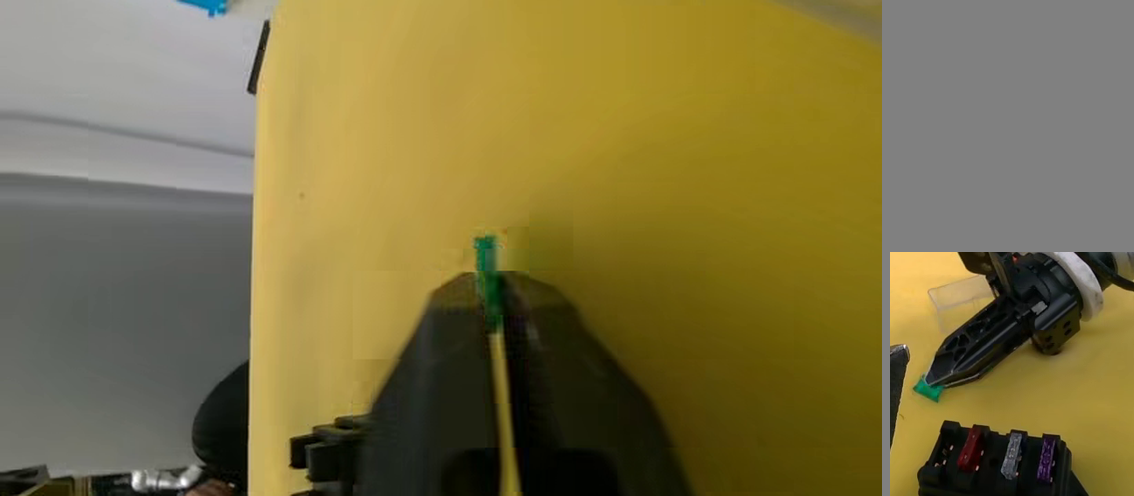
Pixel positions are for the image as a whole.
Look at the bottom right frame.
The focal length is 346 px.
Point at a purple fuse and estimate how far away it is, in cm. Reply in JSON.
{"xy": [1046, 456], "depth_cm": 14.4}
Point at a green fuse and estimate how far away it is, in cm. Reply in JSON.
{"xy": [926, 387], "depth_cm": 22.2}
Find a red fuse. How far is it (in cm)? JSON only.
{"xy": [969, 449], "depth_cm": 15.1}
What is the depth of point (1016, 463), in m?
0.146
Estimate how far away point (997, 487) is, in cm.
14.0
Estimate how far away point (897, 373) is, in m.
0.095
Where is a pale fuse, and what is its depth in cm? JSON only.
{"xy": [1013, 452], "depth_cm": 14.7}
